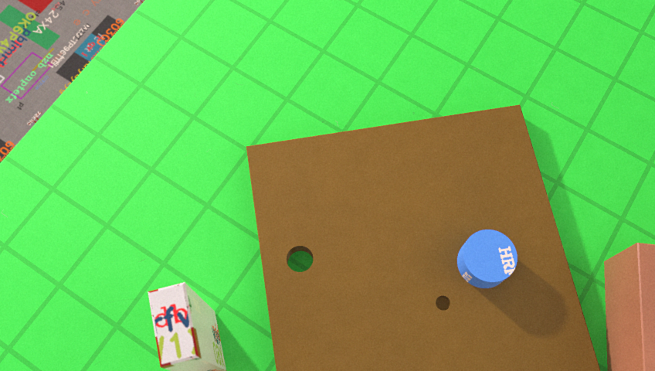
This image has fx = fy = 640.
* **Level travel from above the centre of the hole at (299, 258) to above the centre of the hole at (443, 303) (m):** 0.065
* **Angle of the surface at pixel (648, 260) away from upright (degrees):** 90
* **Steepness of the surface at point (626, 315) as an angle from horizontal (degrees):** 90
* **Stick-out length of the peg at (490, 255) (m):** 0.013
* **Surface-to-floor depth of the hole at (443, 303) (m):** 0.003
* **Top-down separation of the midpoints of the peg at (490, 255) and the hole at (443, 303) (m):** 0.026
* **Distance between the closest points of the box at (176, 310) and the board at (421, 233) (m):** 0.021
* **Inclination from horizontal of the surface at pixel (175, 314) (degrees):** 0
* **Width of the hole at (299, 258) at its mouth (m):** 0.012
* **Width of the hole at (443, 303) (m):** 0.006
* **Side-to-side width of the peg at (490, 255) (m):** 0.023
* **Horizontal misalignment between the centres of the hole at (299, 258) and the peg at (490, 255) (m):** 0.080
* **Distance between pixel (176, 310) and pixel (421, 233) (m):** 0.116
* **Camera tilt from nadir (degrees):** 20
